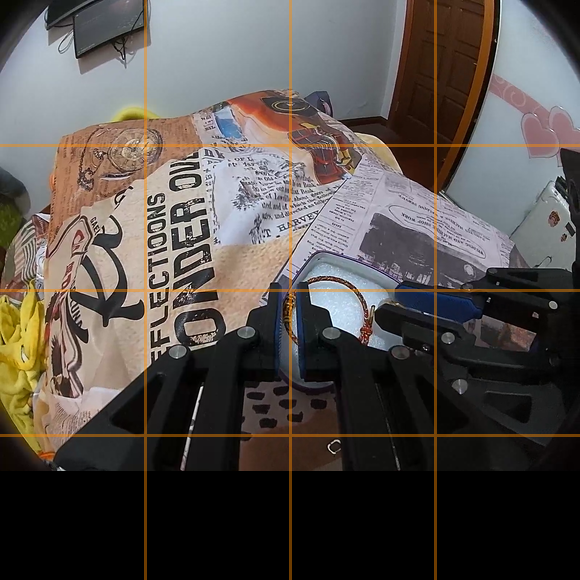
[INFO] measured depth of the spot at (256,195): 238 mm
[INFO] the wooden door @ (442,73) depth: 1064 mm
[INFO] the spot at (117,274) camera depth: 164 mm
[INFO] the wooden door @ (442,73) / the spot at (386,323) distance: 1947 mm
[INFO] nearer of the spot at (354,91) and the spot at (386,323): the spot at (386,323)
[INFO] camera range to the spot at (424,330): 89 mm
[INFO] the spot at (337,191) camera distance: 267 mm
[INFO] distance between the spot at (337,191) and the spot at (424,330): 204 mm
